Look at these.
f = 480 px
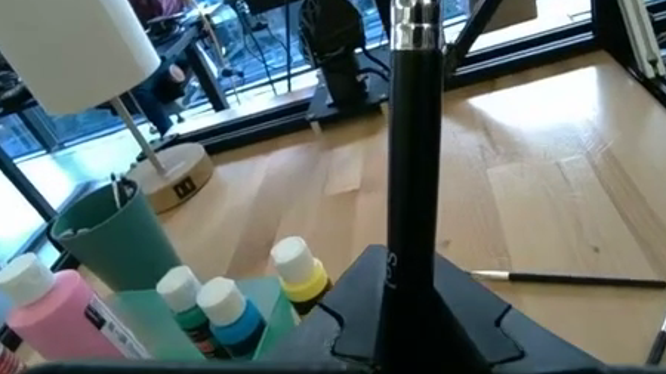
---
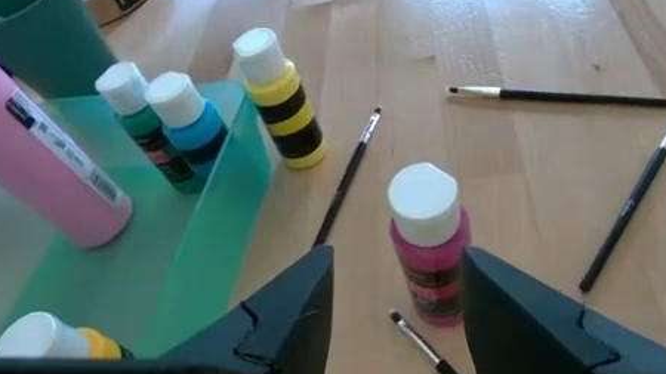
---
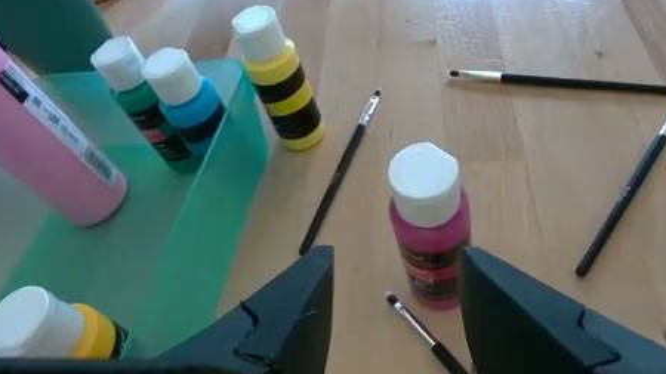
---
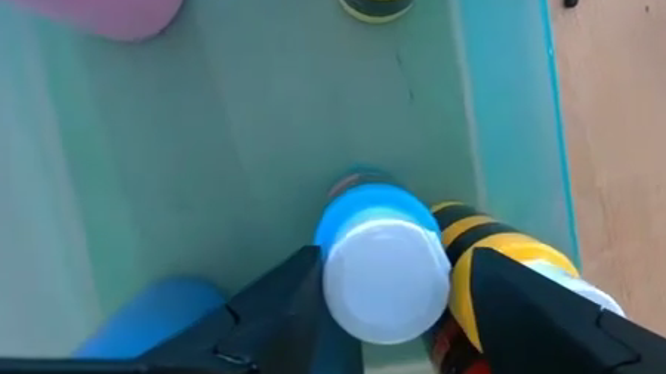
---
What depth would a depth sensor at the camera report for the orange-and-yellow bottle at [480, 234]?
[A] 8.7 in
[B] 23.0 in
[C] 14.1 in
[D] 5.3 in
[D] 5.3 in
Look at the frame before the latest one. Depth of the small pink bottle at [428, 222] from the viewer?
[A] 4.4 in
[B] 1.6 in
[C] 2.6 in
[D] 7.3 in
[D] 7.3 in
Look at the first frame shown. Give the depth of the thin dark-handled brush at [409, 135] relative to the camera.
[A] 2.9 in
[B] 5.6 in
[A] 2.9 in
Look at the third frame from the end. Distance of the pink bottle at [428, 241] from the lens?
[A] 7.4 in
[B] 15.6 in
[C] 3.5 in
[A] 7.4 in
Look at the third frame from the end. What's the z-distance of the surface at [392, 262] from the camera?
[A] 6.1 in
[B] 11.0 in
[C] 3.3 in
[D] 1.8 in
[B] 11.0 in
